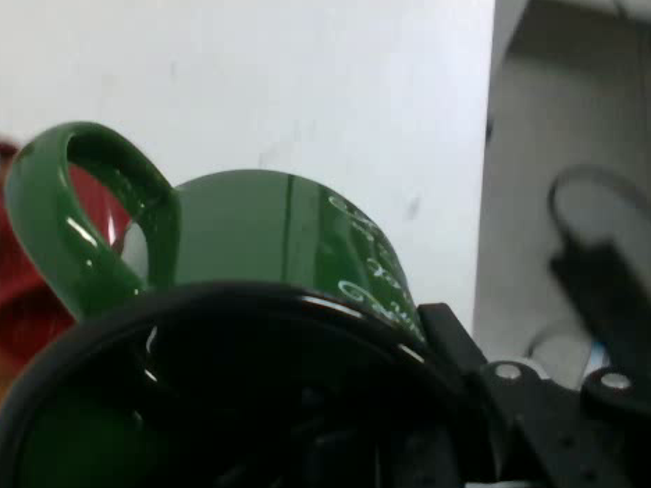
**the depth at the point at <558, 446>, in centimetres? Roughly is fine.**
12 cm.

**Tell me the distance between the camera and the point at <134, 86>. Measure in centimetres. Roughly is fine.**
56 cm.

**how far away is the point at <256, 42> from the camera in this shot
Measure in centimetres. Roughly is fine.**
60 cm.

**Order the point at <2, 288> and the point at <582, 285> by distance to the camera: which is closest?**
The point at <2, 288>.

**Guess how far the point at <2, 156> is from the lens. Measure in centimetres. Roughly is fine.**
35 cm.

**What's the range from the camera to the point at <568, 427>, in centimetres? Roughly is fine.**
12 cm.

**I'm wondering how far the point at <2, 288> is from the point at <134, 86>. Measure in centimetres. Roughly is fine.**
25 cm.

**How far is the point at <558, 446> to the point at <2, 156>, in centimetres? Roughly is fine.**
30 cm.

